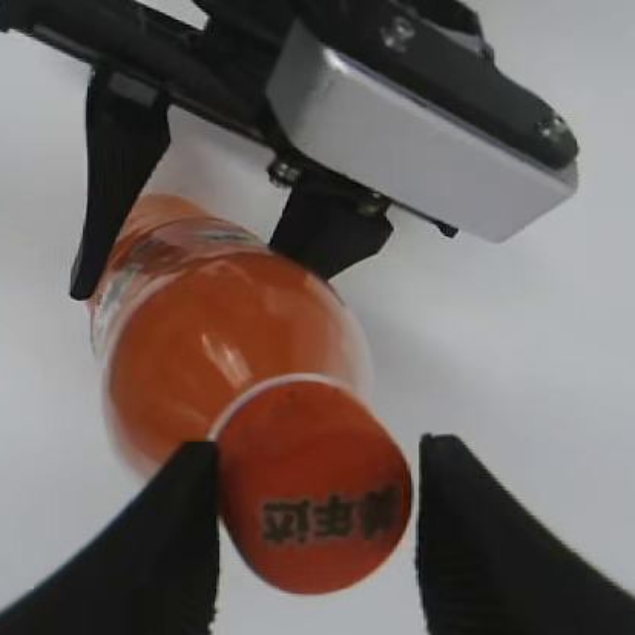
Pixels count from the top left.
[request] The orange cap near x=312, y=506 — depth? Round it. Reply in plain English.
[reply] 11 centimetres from the camera.
